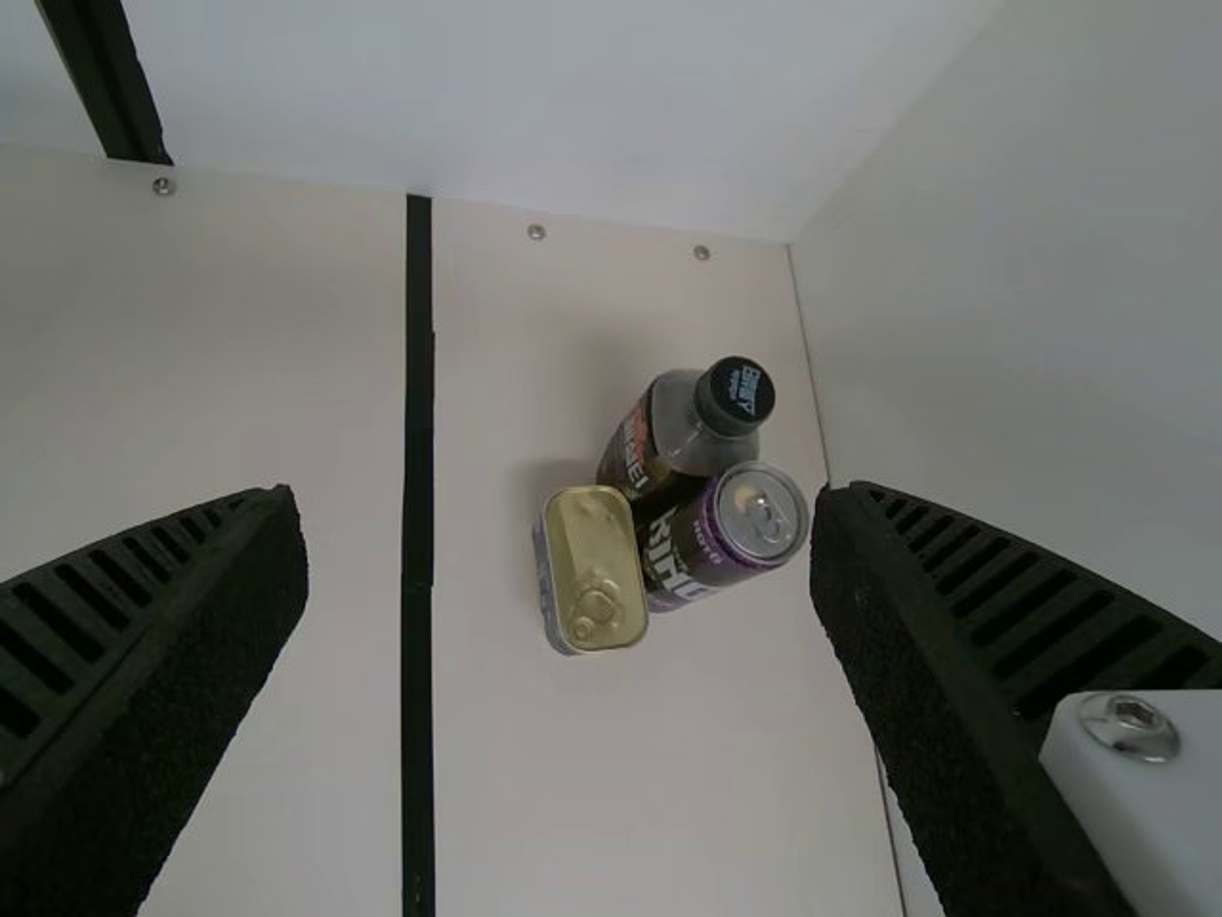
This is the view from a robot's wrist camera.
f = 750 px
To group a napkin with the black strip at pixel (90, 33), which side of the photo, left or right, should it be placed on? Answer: left
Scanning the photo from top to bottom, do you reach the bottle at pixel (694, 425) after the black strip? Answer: yes
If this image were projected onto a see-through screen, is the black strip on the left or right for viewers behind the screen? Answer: right
